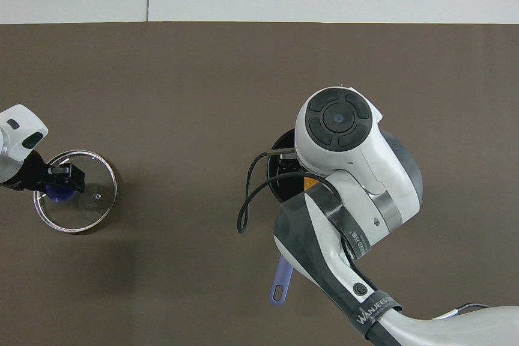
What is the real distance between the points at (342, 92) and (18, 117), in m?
0.534
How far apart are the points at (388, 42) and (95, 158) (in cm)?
66.7
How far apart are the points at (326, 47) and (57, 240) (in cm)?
69.2
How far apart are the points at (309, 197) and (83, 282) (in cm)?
62.6
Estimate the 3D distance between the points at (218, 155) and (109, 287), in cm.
34.5
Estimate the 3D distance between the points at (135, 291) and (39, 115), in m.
0.432
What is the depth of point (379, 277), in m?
0.841
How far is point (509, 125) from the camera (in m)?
0.876
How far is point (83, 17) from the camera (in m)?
0.909
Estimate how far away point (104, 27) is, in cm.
89.8
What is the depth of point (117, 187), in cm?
84.7
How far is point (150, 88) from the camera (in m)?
0.881
